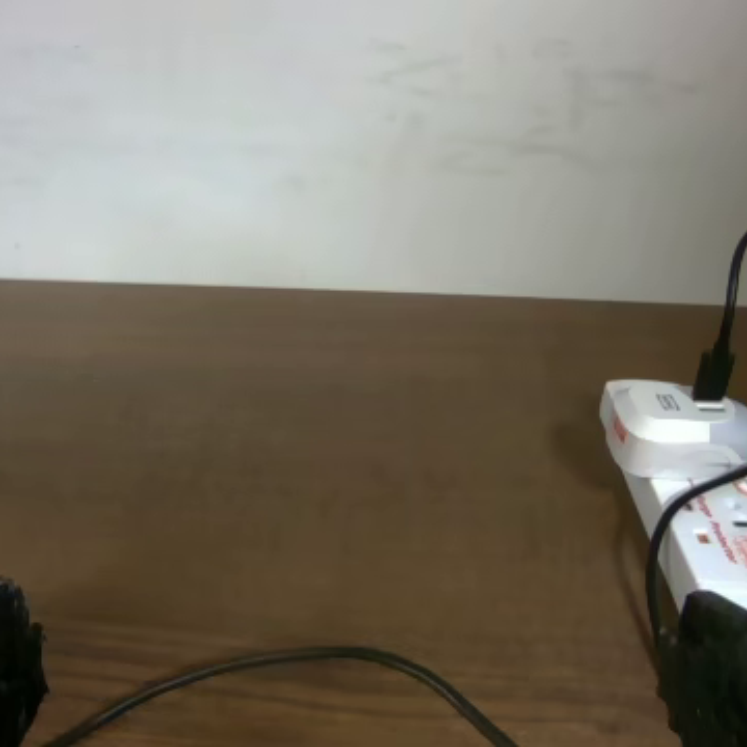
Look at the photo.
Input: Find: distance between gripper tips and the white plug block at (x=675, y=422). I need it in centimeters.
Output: Approx. 29.7 centimeters.
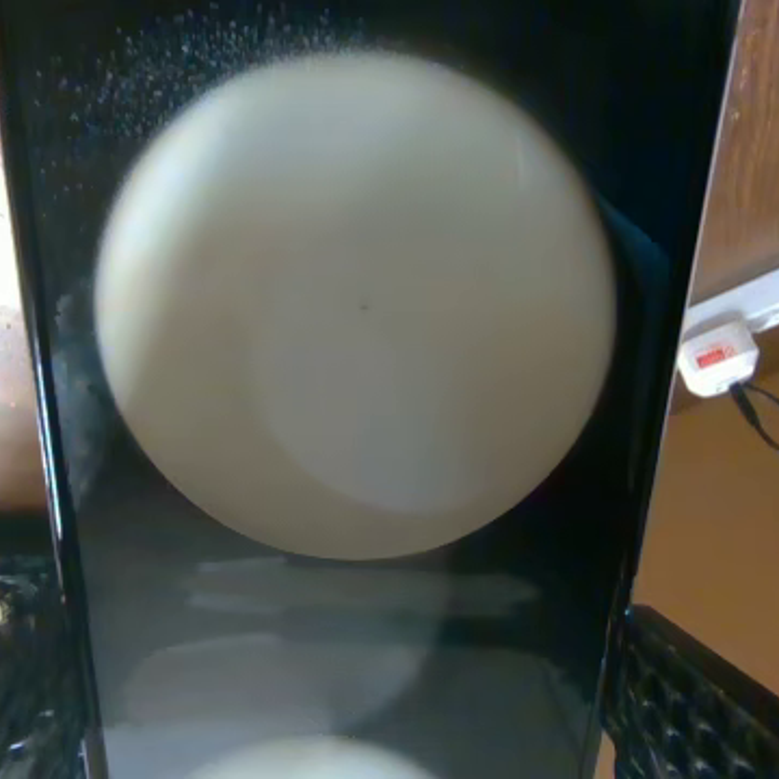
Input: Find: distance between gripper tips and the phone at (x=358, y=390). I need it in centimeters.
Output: Approx. 3.7 centimeters.
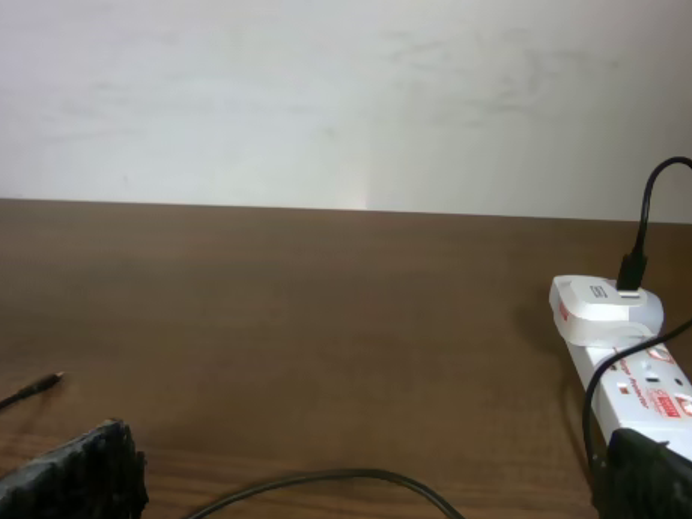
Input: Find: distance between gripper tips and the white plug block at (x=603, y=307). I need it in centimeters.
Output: Approx. 29.7 centimeters.
